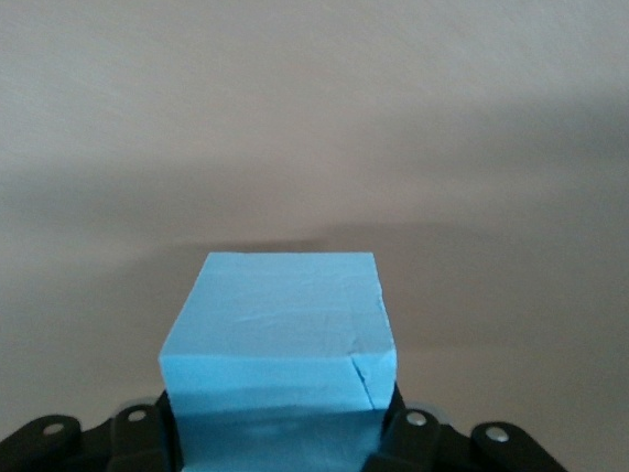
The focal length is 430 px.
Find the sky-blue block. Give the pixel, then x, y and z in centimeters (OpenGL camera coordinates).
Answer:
[280, 315], at (-1.0, -2.4, -13.2)

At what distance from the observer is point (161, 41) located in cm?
18.3

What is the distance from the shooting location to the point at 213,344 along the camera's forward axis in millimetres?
119

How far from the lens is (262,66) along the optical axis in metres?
0.185

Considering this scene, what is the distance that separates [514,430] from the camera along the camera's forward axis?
0.108 m

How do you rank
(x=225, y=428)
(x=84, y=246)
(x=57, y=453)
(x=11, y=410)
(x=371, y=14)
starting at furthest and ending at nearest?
(x=11, y=410) → (x=84, y=246) → (x=371, y=14) → (x=225, y=428) → (x=57, y=453)

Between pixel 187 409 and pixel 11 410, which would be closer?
pixel 187 409

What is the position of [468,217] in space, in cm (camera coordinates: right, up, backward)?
(7.4, 0.9, -20.4)

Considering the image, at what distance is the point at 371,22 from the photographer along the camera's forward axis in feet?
0.592

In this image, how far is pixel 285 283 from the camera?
14.7 cm

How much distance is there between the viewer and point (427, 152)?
0.643 ft

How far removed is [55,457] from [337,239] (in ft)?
0.453

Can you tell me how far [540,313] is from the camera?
217mm

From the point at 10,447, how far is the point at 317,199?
142 millimetres

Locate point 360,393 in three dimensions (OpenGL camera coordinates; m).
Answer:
(0.013, -0.044, -0.121)

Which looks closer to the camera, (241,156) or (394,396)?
(394,396)

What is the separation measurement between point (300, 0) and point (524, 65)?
0.102 meters

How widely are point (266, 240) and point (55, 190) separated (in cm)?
10.3
